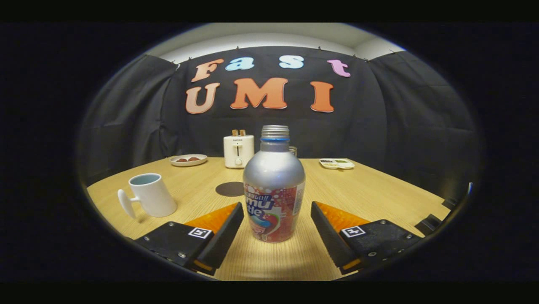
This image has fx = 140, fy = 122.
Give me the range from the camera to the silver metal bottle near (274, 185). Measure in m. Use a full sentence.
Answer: Along the camera's viewing axis, the silver metal bottle near (274, 185) is 0.134 meters out.
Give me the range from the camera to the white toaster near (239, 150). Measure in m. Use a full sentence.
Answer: Along the camera's viewing axis, the white toaster near (239, 150) is 0.602 meters out.
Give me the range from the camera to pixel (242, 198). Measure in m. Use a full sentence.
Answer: Along the camera's viewing axis, pixel (242, 198) is 0.323 meters out.
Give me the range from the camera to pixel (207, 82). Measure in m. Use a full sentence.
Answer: Along the camera's viewing axis, pixel (207, 82) is 0.779 meters out.
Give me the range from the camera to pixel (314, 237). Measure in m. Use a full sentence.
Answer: Along the camera's viewing axis, pixel (314, 237) is 0.176 meters out.
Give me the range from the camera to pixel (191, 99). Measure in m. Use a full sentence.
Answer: Along the camera's viewing axis, pixel (191, 99) is 0.805 meters out.
